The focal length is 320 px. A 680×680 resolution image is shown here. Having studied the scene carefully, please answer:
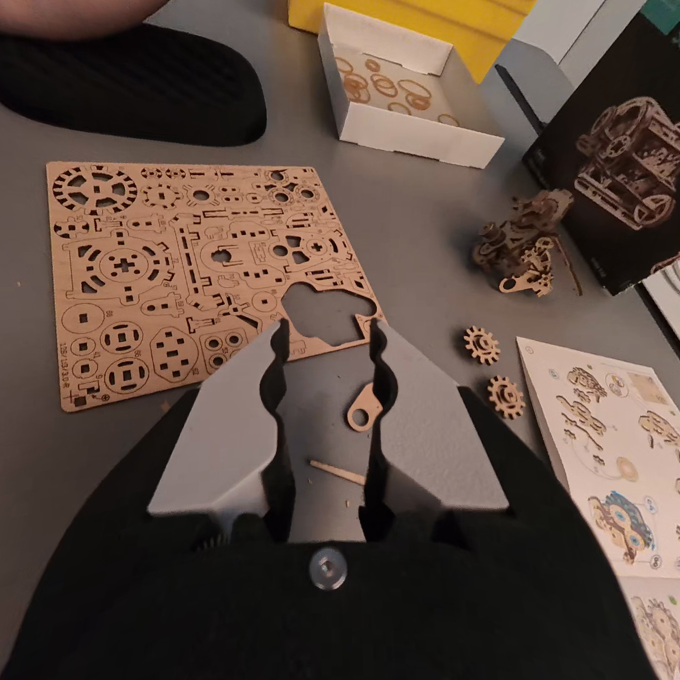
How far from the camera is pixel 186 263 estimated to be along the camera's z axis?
0.194m

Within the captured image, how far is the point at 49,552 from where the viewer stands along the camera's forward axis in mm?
119

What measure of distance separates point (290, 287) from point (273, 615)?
184 millimetres

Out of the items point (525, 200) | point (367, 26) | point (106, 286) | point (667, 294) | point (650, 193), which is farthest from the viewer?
point (367, 26)

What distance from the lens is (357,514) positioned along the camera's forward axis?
0.159 m

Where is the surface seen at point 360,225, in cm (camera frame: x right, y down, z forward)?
(1.5, -9.3, 25.9)

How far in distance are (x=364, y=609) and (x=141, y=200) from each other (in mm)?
246

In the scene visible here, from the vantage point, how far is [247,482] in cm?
6.6

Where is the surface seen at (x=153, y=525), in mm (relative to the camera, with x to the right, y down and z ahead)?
(-36, 35, 58)

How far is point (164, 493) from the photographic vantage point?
64 mm

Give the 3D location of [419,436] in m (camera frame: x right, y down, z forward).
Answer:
(0.019, 0.024, 0.077)

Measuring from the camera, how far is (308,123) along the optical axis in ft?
0.994

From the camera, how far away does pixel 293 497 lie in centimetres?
15.3

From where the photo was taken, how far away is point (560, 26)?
8.108ft

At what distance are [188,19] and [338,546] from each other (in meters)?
0.475

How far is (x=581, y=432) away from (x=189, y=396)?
245 mm

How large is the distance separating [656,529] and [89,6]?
0.493 metres

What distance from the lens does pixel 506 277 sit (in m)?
0.247

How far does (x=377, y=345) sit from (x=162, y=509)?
0.089 m

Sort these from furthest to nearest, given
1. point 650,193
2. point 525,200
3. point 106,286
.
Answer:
point 650,193 → point 525,200 → point 106,286

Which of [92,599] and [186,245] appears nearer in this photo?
[92,599]

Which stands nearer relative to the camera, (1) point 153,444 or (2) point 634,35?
(1) point 153,444

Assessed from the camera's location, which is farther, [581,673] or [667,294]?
[667,294]
